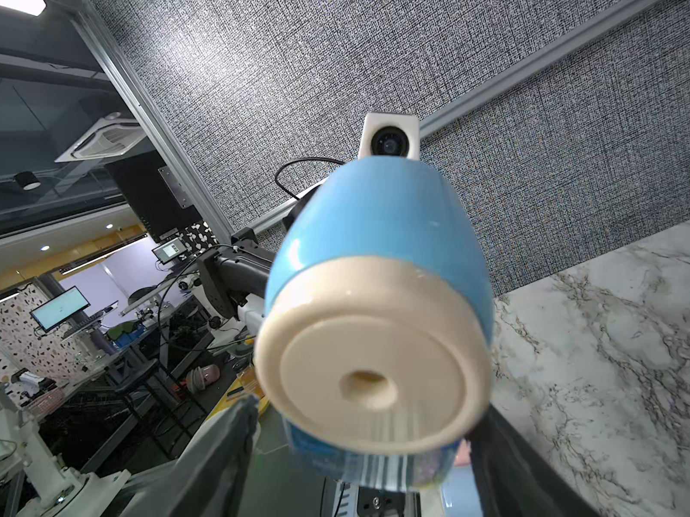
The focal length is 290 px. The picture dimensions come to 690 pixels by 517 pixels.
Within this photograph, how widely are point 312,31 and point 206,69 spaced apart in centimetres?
24.7

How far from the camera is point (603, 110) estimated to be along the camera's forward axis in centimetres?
54.9

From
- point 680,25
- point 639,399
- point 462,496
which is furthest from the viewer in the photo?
point 680,25

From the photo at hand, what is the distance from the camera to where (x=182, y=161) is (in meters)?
0.708

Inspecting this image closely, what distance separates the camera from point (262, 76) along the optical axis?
24.68 inches

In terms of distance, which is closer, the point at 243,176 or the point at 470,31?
the point at 470,31

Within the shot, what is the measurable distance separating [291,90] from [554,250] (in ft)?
2.254

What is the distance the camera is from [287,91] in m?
0.629

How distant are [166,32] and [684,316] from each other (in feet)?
3.421

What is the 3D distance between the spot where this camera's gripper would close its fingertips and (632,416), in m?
0.441

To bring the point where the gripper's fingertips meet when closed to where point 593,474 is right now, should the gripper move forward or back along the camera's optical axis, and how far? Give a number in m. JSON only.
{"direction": "forward", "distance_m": 0.220}

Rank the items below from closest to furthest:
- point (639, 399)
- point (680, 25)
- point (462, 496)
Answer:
point (462, 496) < point (639, 399) < point (680, 25)

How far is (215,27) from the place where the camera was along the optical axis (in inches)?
23.89

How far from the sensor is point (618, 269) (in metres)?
0.524

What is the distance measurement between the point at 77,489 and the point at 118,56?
94.8 cm

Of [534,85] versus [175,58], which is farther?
[175,58]

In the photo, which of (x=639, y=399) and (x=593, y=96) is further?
(x=593, y=96)

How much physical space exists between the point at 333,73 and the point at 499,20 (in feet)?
1.107

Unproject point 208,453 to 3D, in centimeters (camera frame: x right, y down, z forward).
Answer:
(-3.3, 4.5, 7.4)

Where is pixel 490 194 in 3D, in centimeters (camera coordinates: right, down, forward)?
(33.3, -13.7, 63.9)

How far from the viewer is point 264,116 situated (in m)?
0.654

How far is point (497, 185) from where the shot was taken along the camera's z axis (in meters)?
0.630

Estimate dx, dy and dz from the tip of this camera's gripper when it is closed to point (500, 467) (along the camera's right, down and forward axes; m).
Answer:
(0.035, 0.003, -0.022)

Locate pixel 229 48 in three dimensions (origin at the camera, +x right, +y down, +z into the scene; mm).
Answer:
(-242, -415, 617)

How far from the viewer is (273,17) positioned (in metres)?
0.584

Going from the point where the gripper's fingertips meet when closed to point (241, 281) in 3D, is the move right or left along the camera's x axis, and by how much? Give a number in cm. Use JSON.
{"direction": "left", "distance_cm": 14.7}

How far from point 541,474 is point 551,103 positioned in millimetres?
710
